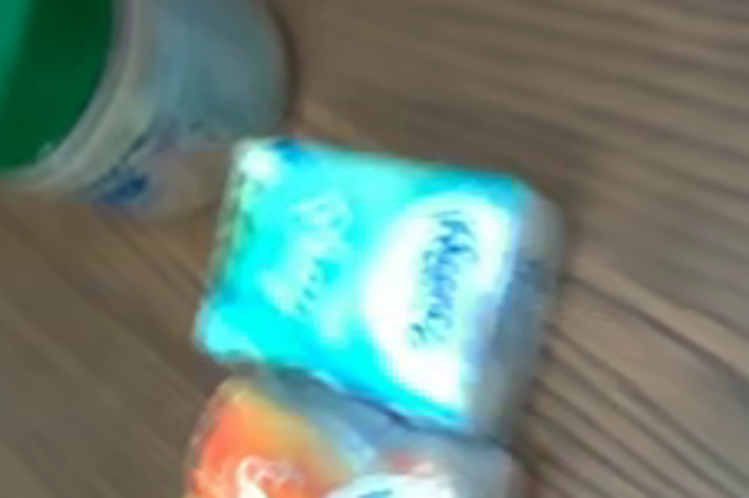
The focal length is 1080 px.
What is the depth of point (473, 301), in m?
0.213
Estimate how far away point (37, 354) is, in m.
0.325
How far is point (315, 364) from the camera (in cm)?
22.5
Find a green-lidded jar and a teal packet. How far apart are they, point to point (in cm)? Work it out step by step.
Green-lidded jar: at (64, 64), depth ≈ 21.7 cm
Teal packet: at (387, 258), depth ≈ 21.6 cm
Difference in the image plane ≈ 7.7 cm
Depth difference = 21.7 - 21.6 = 0.1 cm
Straight-line distance = √(difference in the image plane² + depth difference²) = √(7.7² + 0.1²) = 7.7 cm
